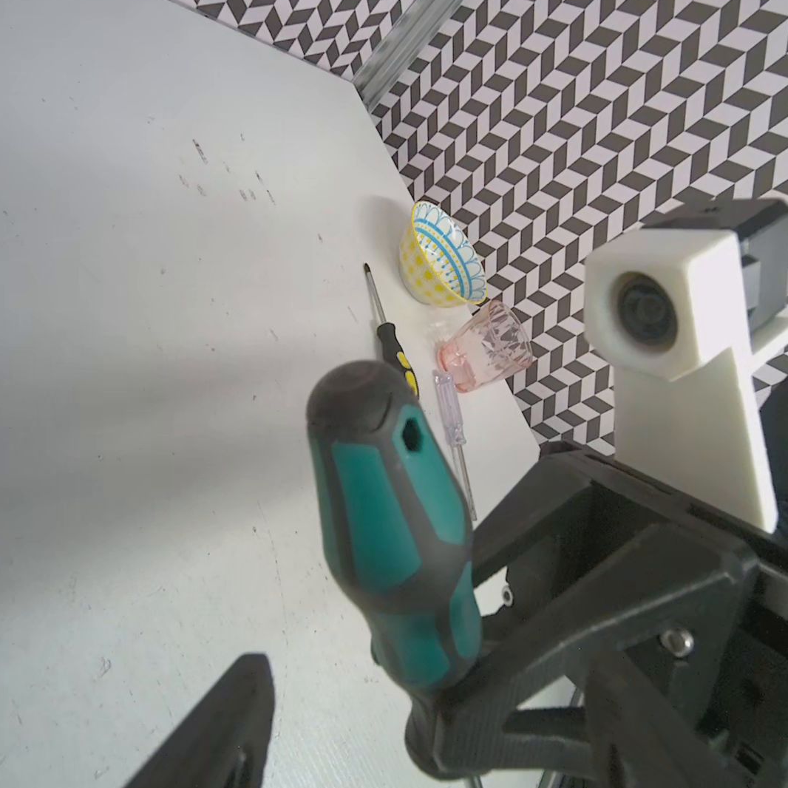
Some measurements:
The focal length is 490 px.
What's the sideways correction so the jaws line up with the black-and-yellow screwdriver located at [394, 344]? Use a full sentence.

Laterally, the black-and-yellow screwdriver located at [394, 344] lies away from the gripper tips by 0.004 m to the left.

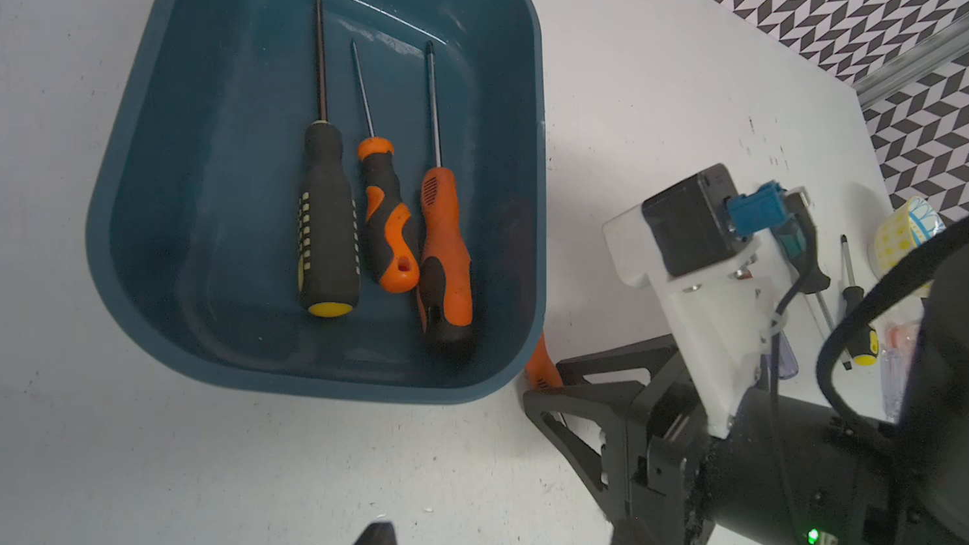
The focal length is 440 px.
What's the sideways correction so the jaws line up with the black-and-yellow screwdriver located at [327, 229]? Use a full sentence.

Laterally, the black-and-yellow screwdriver located at [327, 229] lies away from the gripper tips by 0.071 m to the left.

